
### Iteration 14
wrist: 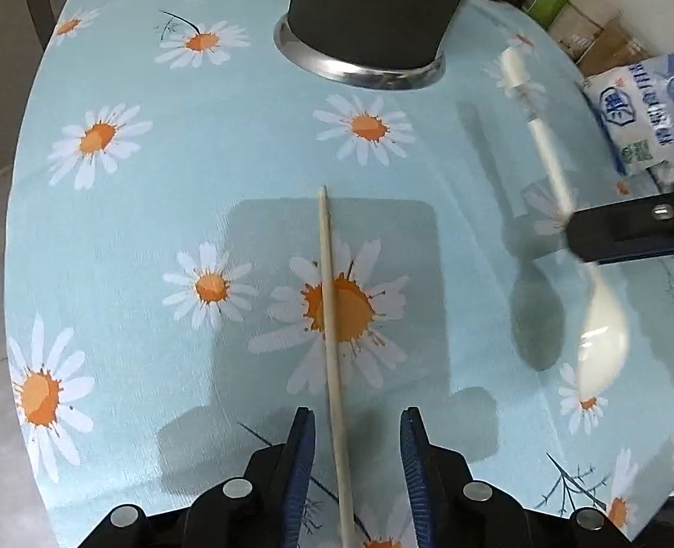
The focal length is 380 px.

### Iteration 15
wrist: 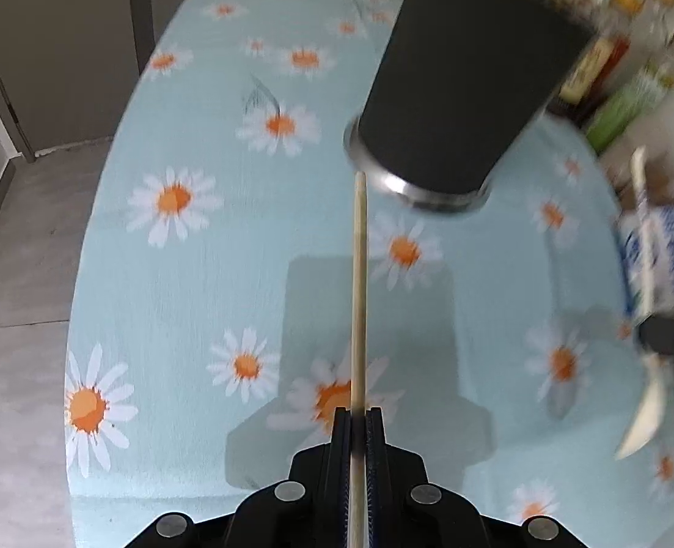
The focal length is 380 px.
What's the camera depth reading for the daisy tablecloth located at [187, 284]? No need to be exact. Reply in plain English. The estimated depth of the daisy tablecloth located at [187, 284] from the camera is 8 in.
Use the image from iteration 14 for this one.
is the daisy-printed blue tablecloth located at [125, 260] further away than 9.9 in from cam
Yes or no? no
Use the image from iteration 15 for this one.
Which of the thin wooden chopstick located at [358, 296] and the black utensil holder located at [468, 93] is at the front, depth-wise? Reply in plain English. For the thin wooden chopstick located at [358, 296] versus the black utensil holder located at [468, 93], closer to the camera is the thin wooden chopstick.
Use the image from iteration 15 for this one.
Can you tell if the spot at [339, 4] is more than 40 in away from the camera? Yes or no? no
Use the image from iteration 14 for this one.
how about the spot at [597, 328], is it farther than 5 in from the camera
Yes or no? yes
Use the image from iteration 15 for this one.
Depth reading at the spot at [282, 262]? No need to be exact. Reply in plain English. The spot at [282, 262] has a depth from the camera of 8 in.
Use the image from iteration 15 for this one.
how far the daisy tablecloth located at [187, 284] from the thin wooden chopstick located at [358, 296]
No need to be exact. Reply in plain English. A string stretched from the daisy tablecloth located at [187, 284] to the thin wooden chopstick located at [358, 296] would measure 4 in.
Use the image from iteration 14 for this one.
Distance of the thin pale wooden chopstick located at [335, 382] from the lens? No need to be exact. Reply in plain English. From the lens, the thin pale wooden chopstick located at [335, 382] is about 5 in away.
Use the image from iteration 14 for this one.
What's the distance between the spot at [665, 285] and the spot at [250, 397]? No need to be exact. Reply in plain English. The actual distance between the spot at [665, 285] and the spot at [250, 397] is close to 11 in.
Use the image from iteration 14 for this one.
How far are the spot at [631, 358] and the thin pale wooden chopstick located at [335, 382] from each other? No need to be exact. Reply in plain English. The actual distance between the spot at [631, 358] and the thin pale wooden chopstick located at [335, 382] is close to 7 in.
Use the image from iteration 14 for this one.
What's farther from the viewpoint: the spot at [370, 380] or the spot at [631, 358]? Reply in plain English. As for the spot at [370, 380] and the spot at [631, 358], the farther away is the spot at [631, 358].
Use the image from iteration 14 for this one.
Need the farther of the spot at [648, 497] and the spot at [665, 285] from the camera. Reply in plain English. Out of the spot at [648, 497] and the spot at [665, 285], the one further from the camera is the spot at [665, 285].
